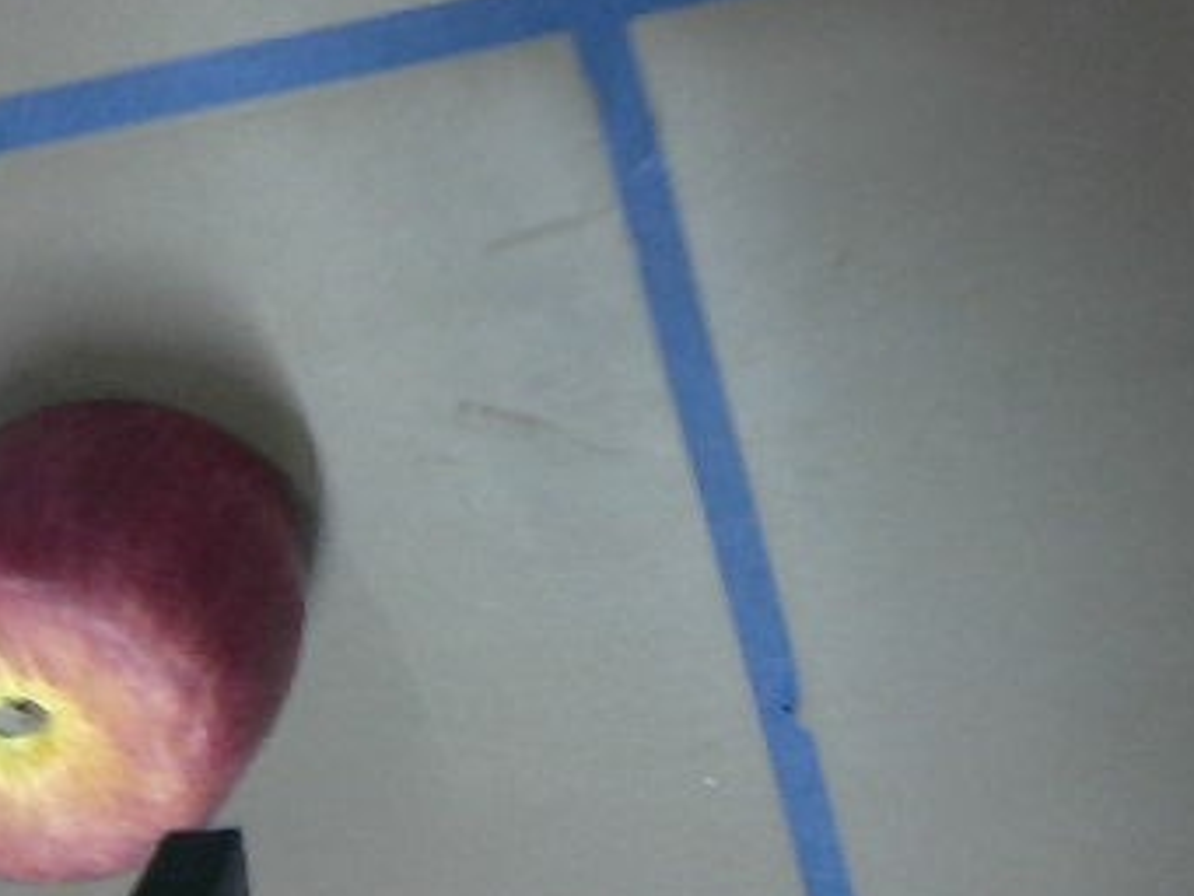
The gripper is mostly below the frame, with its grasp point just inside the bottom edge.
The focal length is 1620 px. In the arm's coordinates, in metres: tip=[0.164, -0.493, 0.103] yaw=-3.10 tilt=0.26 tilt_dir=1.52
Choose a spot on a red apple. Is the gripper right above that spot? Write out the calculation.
Red apple: pixel (75, 635)
Where the gripper would land: (700, 362)
Error right in the image ≈ -0.097 m
Error up in the image ≈ -0.028 m
Image right, in the arm's axes = (cos(yaw), sin(yaw)) = (cos(-3.10), sin(-3.10)) = (-0.999, -0.042)
Image up, in the arm's axes = (-sin(yaw), cos(yaw)) = (0.042, -0.999)
Move = error right * image right + error up * image up = -0.097 * (-0.999, -0.042) + (-0.028) * (0.042, -0.999) = (0.096, 0.032) m
Goal = tip + move = (0.164, -0.493) + (0.096, 0.032) = (0.260, -0.461) m
Length of the move = sqrt(0.096^2 + 0.032^2) = 0.101 m
Lined up (within 0.02 m)? 0.101 >= 0.02, so no
